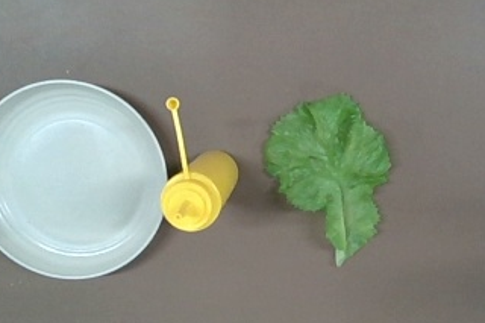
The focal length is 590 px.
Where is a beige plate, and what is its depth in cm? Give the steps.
Position in the image: (64, 178)
Edge pixels: (66, 81), (66, 278)
Span in pixels = 278 - 81 = 197 px
True span: about 19.7 cm
Depth = focal length * true span / span in pixels = 590 * 19.7 / 197 = 59.0 cm
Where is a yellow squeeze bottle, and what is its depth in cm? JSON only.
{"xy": [200, 191], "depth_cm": 44.4}
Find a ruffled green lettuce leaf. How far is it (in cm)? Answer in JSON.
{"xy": [329, 163], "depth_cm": 57.4}
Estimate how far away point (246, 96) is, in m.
0.58
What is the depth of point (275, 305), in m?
0.61
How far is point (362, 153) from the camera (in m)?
0.57
